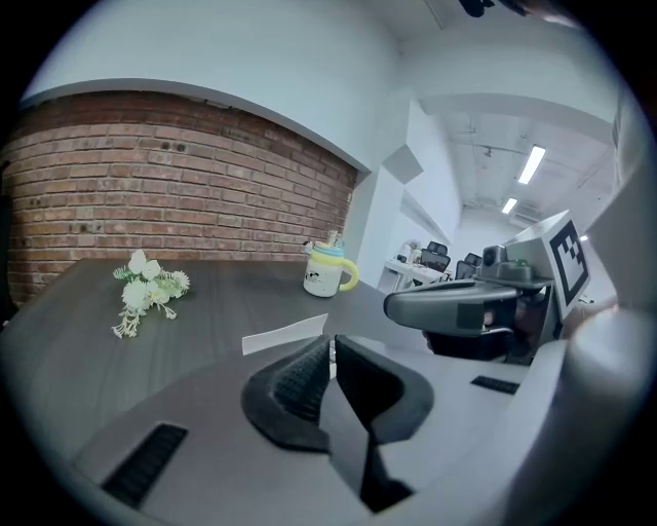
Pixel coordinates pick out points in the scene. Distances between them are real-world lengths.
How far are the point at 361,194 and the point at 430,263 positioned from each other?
188.9 cm

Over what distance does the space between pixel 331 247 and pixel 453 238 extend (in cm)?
545.5

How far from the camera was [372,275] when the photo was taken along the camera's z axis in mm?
1259

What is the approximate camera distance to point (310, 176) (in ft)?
2.73

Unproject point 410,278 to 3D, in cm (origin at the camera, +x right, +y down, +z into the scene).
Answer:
(143.6, 30.7, 258.0)

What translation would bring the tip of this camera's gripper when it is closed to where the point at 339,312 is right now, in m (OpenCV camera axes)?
(0.020, 0.093, 0.320)

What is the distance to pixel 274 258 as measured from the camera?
865mm

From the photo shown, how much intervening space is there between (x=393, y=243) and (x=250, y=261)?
159.9 centimetres

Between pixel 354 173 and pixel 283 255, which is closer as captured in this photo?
pixel 283 255

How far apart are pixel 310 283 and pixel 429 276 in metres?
1.36

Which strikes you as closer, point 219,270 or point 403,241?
point 219,270

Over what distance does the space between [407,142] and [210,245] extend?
124.3cm

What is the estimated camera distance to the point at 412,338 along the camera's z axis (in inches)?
14.54

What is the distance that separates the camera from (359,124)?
76.2 cm

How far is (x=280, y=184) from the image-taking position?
0.74 m

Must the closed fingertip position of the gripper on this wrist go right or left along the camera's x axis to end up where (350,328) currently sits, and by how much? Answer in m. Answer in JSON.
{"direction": "right", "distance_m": 0.044}

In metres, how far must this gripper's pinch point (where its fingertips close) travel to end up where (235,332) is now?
0.26

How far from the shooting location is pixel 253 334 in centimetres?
27.0

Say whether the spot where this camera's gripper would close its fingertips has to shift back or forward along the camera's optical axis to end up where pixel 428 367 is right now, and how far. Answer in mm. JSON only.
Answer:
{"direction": "back", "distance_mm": 58}

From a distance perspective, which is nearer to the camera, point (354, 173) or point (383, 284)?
point (354, 173)

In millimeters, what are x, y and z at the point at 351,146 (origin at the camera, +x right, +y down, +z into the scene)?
(129, -681, 786)

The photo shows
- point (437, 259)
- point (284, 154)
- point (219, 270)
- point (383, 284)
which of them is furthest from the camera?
point (437, 259)

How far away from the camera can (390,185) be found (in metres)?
1.05

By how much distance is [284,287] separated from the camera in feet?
1.63

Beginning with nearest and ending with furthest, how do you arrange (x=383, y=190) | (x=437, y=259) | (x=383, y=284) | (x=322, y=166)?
1. (x=322, y=166)
2. (x=383, y=190)
3. (x=383, y=284)
4. (x=437, y=259)

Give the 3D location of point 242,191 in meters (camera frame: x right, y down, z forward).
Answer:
(-0.409, -0.331, 0.640)

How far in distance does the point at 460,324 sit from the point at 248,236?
837 mm
